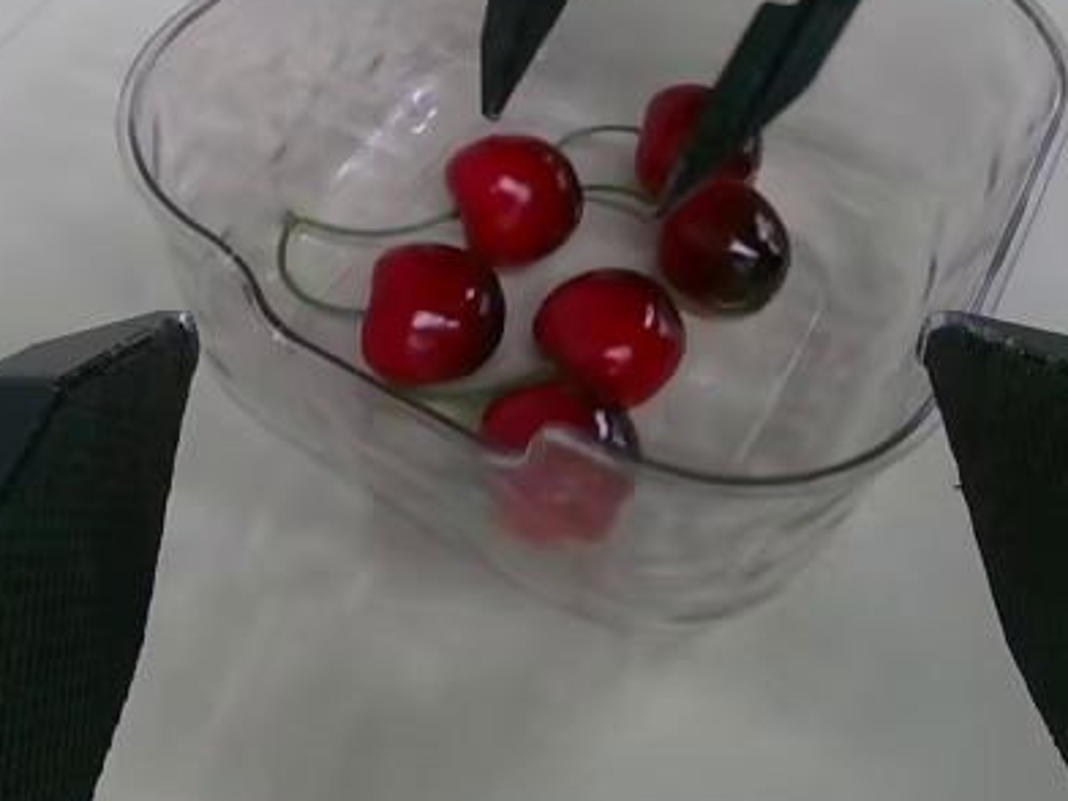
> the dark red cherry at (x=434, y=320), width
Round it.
The dark red cherry at (x=434, y=320): about 3 centimeters.
